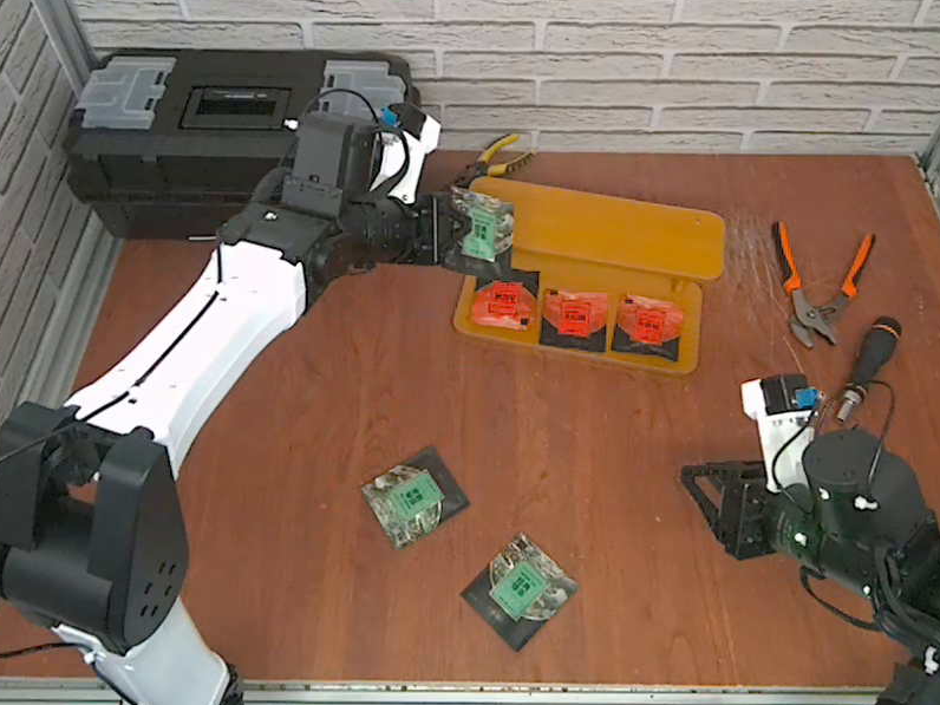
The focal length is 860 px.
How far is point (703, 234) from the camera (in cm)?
95.8
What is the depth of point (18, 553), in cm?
46.9
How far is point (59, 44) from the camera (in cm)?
108.3
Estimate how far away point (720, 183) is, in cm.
121.0
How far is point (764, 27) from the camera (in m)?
1.109
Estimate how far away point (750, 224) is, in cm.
116.0
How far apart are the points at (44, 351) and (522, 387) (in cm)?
60.0
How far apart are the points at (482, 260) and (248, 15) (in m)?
0.487
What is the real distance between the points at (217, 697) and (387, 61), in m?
0.736
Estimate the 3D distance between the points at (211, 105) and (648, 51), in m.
0.566
